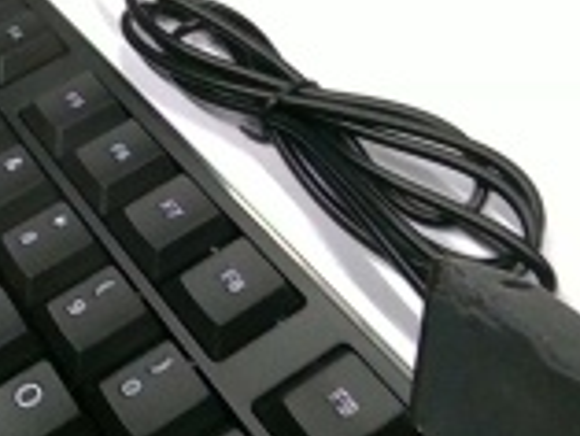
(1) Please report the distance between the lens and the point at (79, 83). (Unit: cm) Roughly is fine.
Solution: Roughly 17 centimetres.
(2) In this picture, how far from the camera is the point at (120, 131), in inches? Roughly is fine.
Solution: Approximately 6 inches.
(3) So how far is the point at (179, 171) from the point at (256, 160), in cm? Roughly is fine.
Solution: Around 3 centimetres.
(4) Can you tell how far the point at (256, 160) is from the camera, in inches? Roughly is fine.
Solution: 7 inches or so.
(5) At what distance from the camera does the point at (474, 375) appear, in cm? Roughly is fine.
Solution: 9 centimetres, roughly.
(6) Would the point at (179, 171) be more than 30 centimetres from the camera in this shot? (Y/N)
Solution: N.
